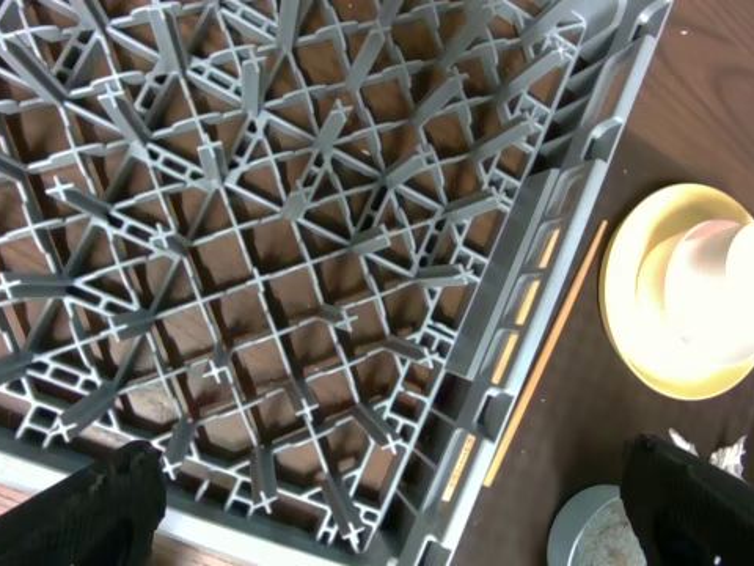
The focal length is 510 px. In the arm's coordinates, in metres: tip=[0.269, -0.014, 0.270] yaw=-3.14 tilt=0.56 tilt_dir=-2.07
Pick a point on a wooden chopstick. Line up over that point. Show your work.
Wooden chopstick: at (591, 253)
Where the gripper would land: (272, 342)
Gap right in the image ≈ 0.260 m
Gap up in the image ≈ 0.071 m
Image right, in the arm's axes = (cos(yaw), sin(yaw)) = (cos(-3.14), sin(-3.14)) = (-1.000, -0.002)
Image up, in the arm's axes = (-sin(yaw), cos(yaw)) = (0.002, -1.000)
Move = gap right × image right + gap up × image up = 0.260 × (-1.000, -0.002) + 0.071 × (0.002, -1.000) = (-0.260, -0.072) m
New position = tip + move = (0.269, -0.014) + (-0.260, -0.072) = (0.009, -0.086) m
Distance to move = √((-0.260)² + (-0.072)²) = 0.270 m
Lined up already (within 0.02 m)? 0.270 ≥ 0.02, so no
